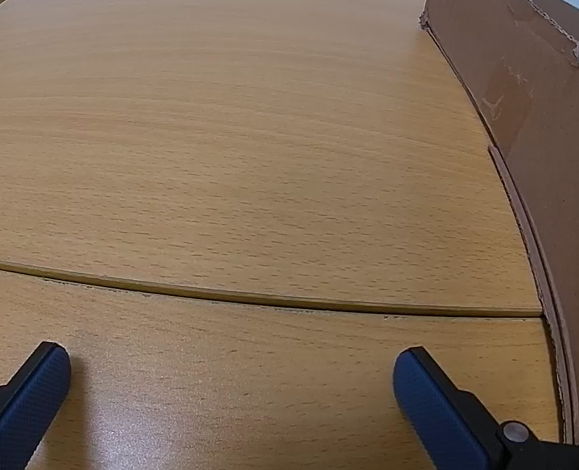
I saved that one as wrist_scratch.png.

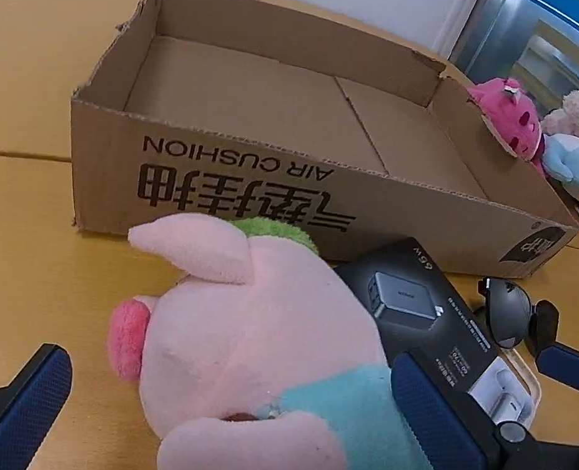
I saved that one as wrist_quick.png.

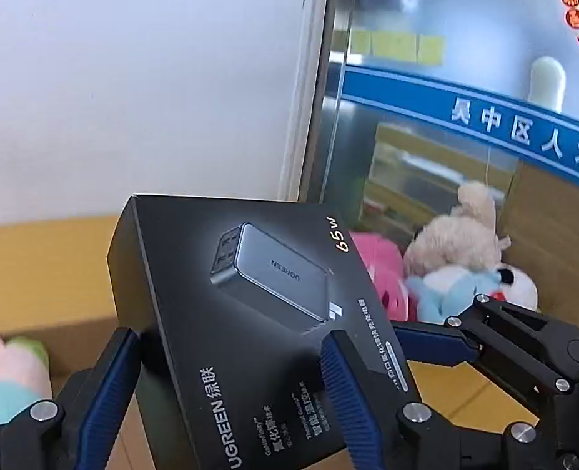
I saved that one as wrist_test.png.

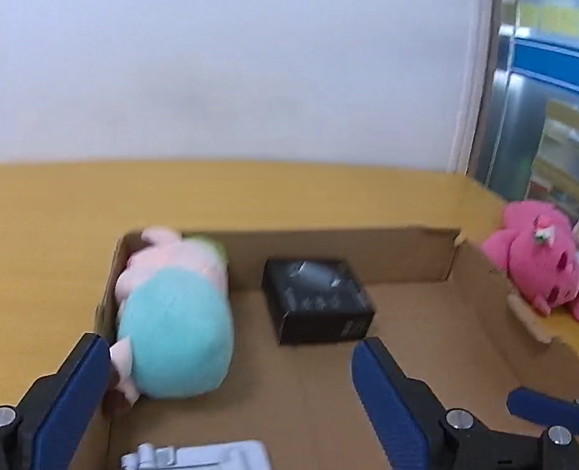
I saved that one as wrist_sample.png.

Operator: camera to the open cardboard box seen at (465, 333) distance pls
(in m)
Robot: 0.432
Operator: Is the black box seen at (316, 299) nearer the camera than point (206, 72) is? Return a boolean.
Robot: true
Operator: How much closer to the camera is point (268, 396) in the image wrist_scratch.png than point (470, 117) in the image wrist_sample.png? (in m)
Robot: 0.883
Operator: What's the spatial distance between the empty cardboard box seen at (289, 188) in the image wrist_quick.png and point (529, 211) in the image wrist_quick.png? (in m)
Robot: 0.324
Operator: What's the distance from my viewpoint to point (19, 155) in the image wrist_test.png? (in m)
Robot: 0.674
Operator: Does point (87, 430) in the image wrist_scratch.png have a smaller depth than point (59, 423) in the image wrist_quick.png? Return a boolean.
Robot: true
